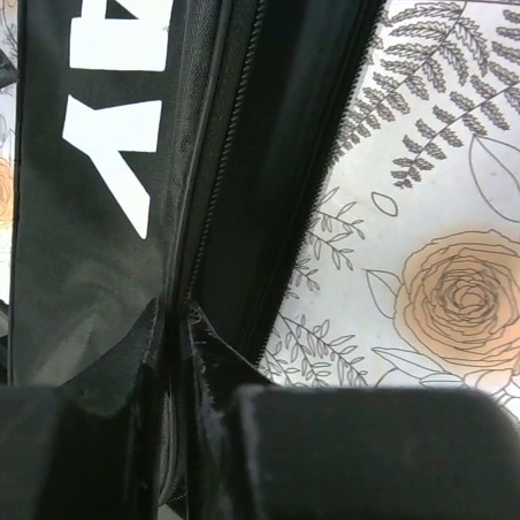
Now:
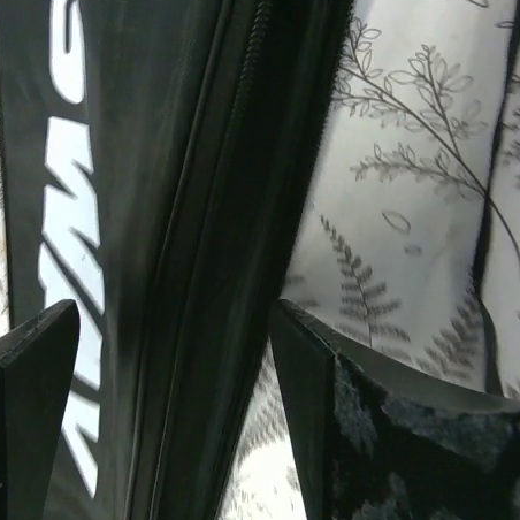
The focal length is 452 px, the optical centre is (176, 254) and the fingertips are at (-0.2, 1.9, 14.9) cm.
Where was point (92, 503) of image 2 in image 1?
[144, 242]
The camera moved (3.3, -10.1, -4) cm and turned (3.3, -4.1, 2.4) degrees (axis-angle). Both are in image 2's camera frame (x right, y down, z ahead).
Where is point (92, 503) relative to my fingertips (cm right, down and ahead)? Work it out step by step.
Same point in image 1: (144, 242)
Lens distortion: small
Corrected for the turn = (144, 242) rotated by (-3.3, 4.1, -2.4) degrees = (176, 269)
Shift in y = 269 - 503 = -234 px
Pixels from centre = 269 - 254 = 15 px
Depth = (focal length · move down - pixels from centre · move ahead) / shift = (452 · (-10.1) - 15 · (-4)) / (-234) = (-4565.2 - (-60)) / (-234) = -4505.2 / (-234) = 19.3 cm
Right of the camera = (x - centre x) · depth / focal length = (92 - 176) · 19.3 / 452 = -3.6 cm
Down from the camera = (y - centre y) · depth / focal length = (503 - 254) · 19.3 / 452 = 10.6 cm
From the fingertips = (right, down, depth) - fingertips = (-3.6, 10.6, 19.3) - (-0.2, 1.9, 14.9) = (-3.4, 8.7, 4.4) cm
Between the fingers? no
